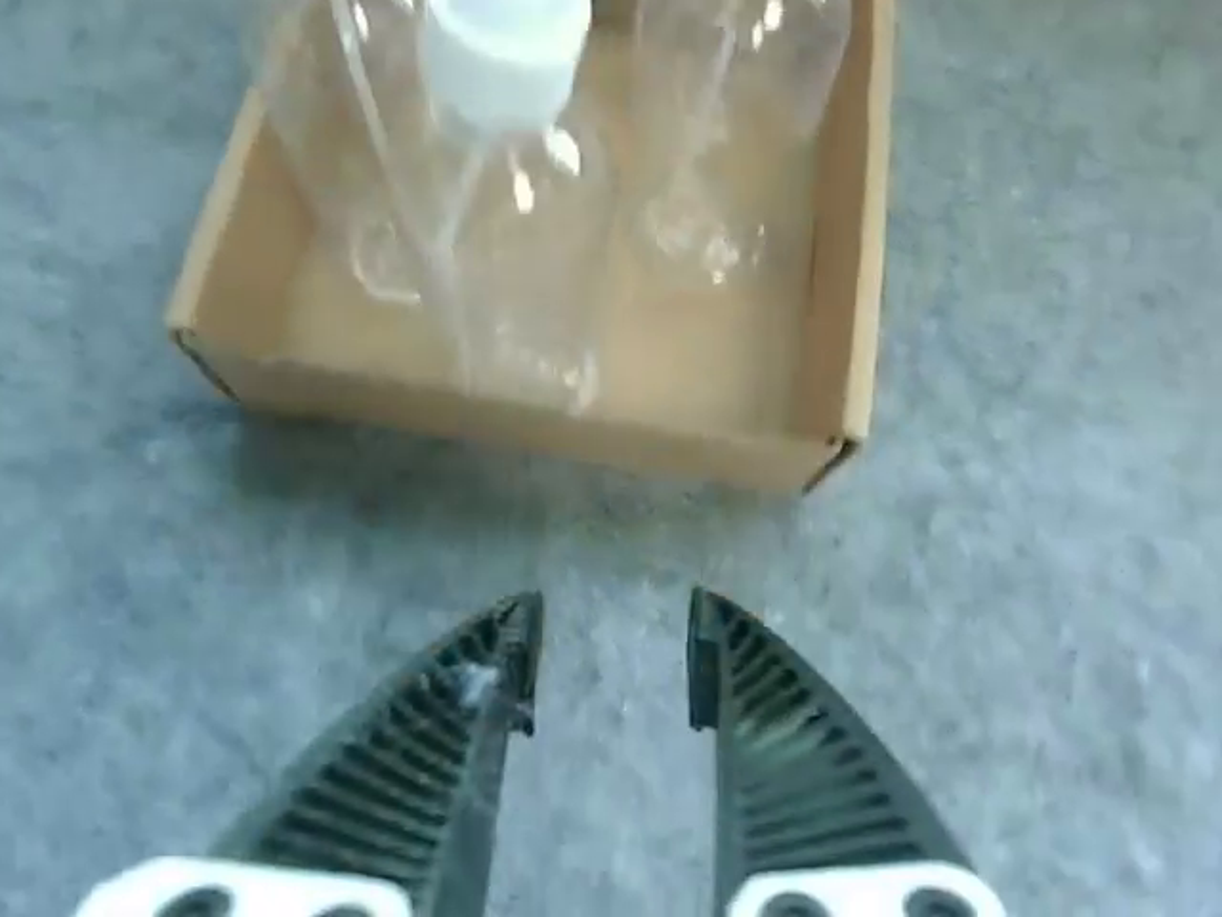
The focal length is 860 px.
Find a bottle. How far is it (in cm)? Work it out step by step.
Location: (736, 142)
Opposite edges: (637, 141), (813, 143)
Size in the image = sqrt((813 - 637)^2 + (143 - 141)^2) = 176 px
Actual size: about 5.3 cm
Distance = focal length * actual size / size in the image = 860 * 5.3 / 176 = 25.9 cm
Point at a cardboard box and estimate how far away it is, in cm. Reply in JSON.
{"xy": [749, 392], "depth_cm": 23.2}
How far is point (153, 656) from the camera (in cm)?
19.9
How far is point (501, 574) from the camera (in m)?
0.211
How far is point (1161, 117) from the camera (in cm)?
27.6
